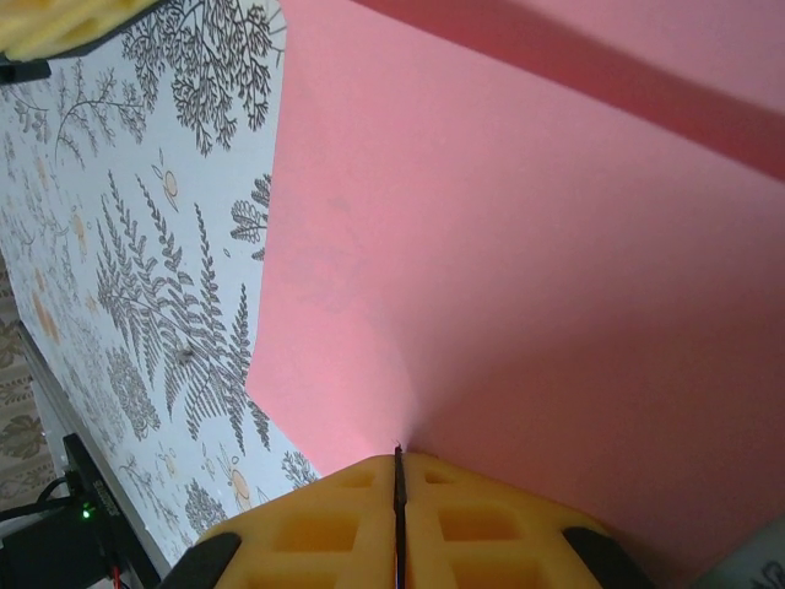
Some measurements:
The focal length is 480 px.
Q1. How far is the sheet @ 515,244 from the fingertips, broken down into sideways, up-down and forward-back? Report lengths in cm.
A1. 1.5 centimetres to the right / 5.1 centimetres up / 0.9 centimetres back

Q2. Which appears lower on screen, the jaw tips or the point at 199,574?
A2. the point at 199,574

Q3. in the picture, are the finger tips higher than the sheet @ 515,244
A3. no

